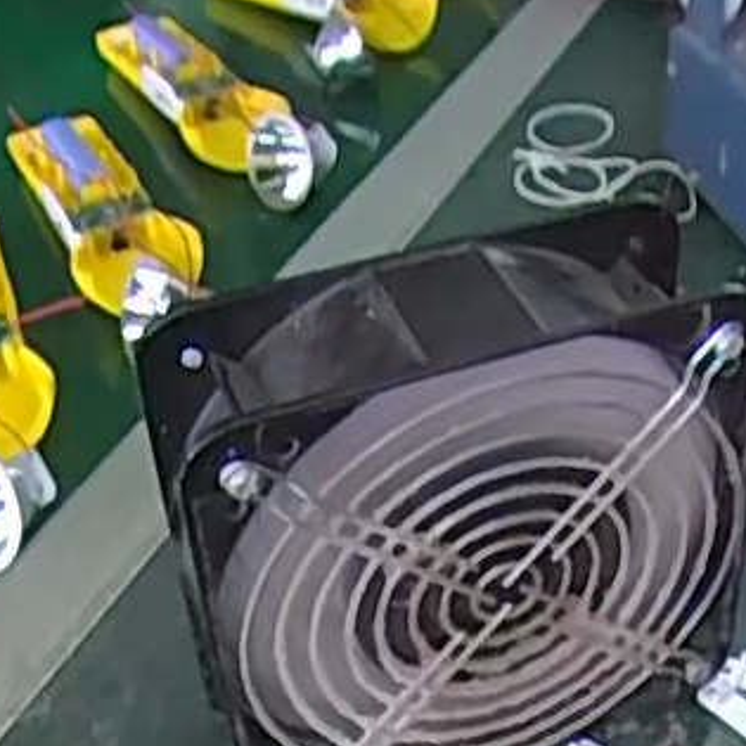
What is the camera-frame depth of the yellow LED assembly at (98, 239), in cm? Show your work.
Edge pixels: (9, 106), (147, 324)
True size across the line of sight ≈ 11.6 cm
Size in the image = sqrt((147 - 9)^2 + (324 - 106)^2) = 258 px
Focal length ≈ 1400 px
Distance from the camera = focal length * true size / size in the image = 1400 * 11.6 / 258 = 62.9 cm
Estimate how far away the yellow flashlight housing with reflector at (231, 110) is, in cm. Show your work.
Edge pixels: (98, 28), (318, 181)
True size across the line of sight ≈ 13.9 cm
Size in the image = sqrt((318 - 98)^2 + (181 - 28)^2) = 268 px
Distance from the camera = focal length * true size / size in the image = 1400 * 13.9 / 268 = 72.6 cm
